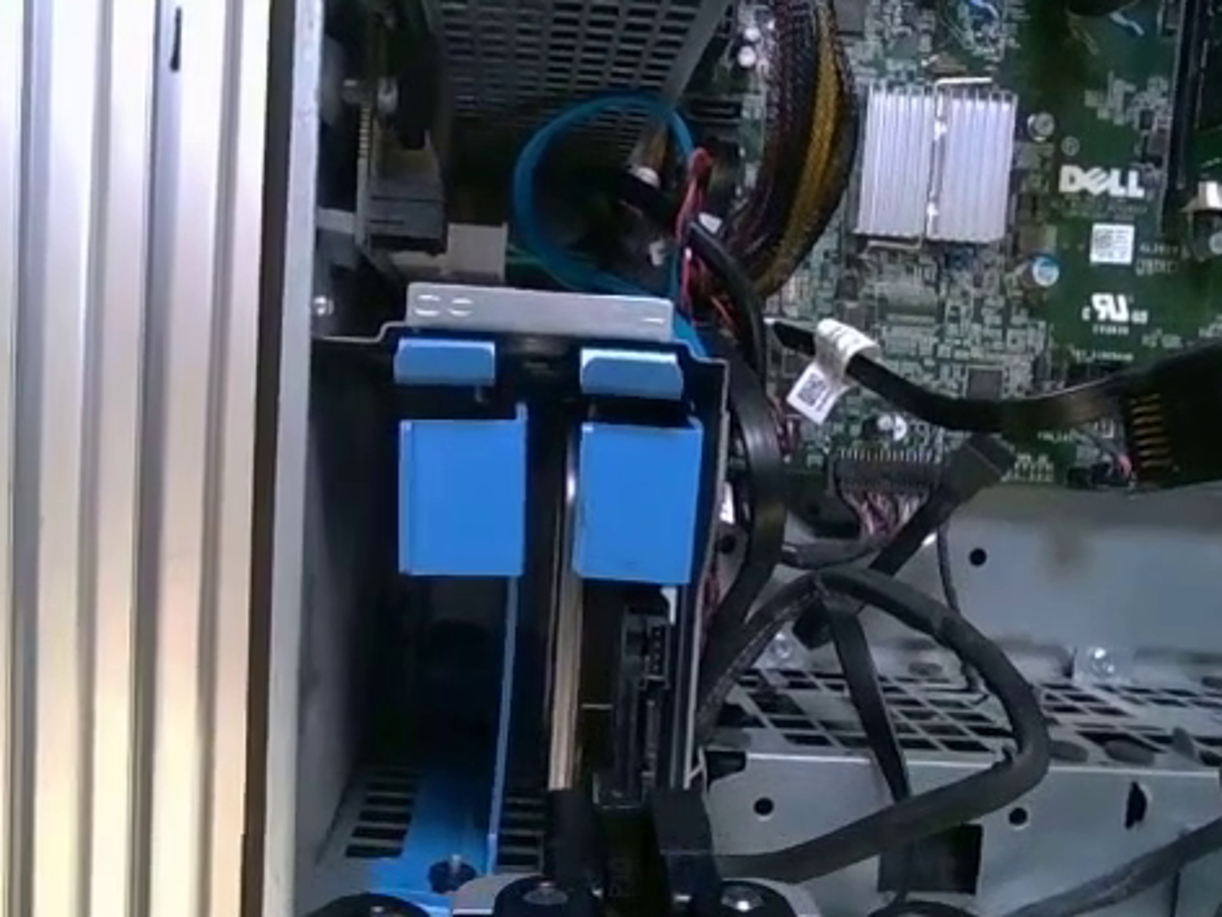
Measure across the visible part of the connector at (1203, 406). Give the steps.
Actual span ≈ 1.4 cm
Opposite edges: (1193, 354), (1218, 478)
Span in the image = √((1218 − 1193)² + (478 − 354)²) = 126 px
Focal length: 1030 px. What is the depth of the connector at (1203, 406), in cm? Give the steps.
Depth = focal length × actual span ÷ span in the image = 1030 × 1.4 ÷ 126 = 11.4 cm
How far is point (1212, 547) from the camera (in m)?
0.33
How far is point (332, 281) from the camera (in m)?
0.17
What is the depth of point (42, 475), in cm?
32.0
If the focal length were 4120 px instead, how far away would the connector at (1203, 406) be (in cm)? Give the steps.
Depth = focal length × actual span ÷ span in the image = 4120 × 1.4 ÷ 126 = 45.8 cm
